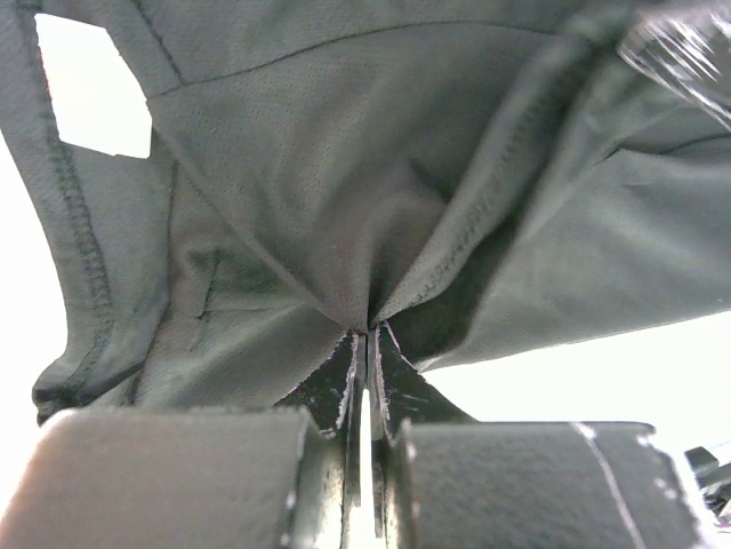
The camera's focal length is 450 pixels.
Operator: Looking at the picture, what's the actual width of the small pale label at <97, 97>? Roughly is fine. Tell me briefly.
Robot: Something like 2 centimetres.
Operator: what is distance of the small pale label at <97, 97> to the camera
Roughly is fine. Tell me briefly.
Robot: Estimated at 12 centimetres.
